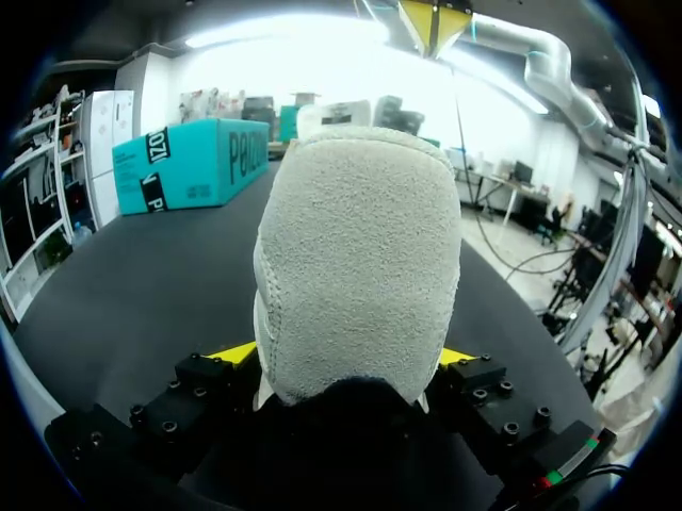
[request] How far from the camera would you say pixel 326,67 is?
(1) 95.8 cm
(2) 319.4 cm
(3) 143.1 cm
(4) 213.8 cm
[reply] 4
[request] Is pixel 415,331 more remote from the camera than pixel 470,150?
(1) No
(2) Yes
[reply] 1
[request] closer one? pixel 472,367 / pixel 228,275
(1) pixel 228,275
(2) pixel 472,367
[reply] 2
